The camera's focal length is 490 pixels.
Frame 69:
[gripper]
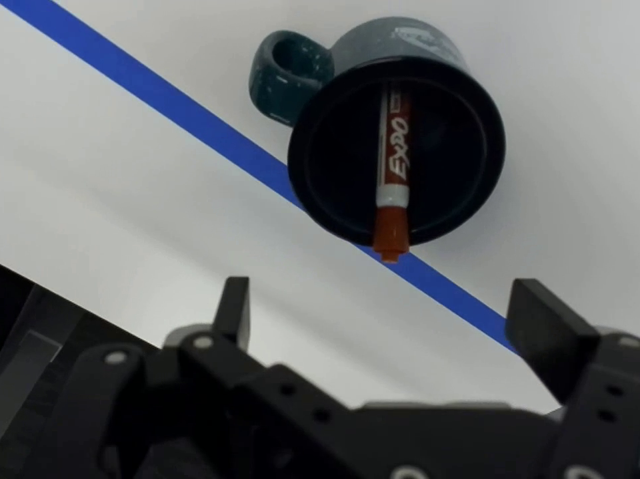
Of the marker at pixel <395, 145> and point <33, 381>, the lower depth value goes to the marker at pixel <395, 145>.
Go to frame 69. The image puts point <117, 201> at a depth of 38 cm.
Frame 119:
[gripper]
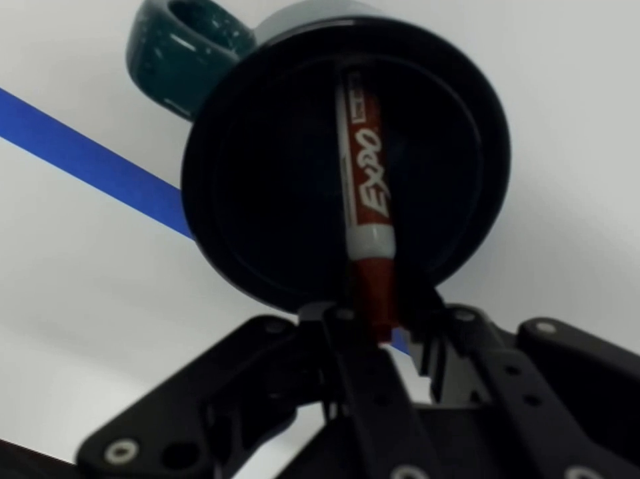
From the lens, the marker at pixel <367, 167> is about 16 cm away.
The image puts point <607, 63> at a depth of 23 cm.
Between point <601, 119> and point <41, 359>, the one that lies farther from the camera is point <41, 359>.
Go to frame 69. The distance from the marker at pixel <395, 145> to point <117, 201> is 23 cm.
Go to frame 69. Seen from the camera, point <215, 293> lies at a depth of 43 cm.
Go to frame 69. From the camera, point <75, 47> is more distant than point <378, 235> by 6 cm.
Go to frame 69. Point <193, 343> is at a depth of 11 cm.
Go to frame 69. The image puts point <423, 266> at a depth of 39 cm.
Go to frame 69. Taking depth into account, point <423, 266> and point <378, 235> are 15 cm apart.
